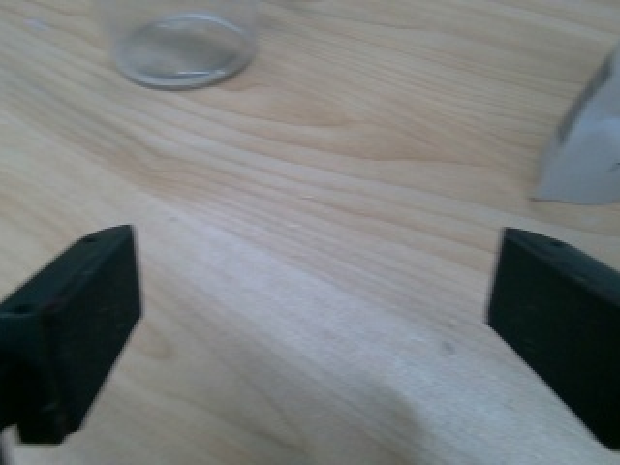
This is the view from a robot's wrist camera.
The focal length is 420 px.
Prompt: What is the distance between the camera and the spot at [460, 39]?
A. 10 inches
B. 15 inches
C. 35 inches
D. 23 inches
Response: A

Prompt: Of the spot at [330, 103] and the spot at [219, 409], which one is farther from the camera?
A. the spot at [219, 409]
B. the spot at [330, 103]
Response: B

Prompt: Which one is more in the foreground, the spot at [293, 256] or the spot at [537, 33]?
A. the spot at [537, 33]
B. the spot at [293, 256]
Response: B

Prompt: Do you think the spot at [214, 105] or the spot at [256, 336] is closer to the camera?
A. the spot at [214, 105]
B. the spot at [256, 336]
Response: B

Prompt: what's the real distance the spot at [460, 39] to the spot at [330, 103]
A. 2 inches
B. 4 inches
C. 6 inches
Response: B

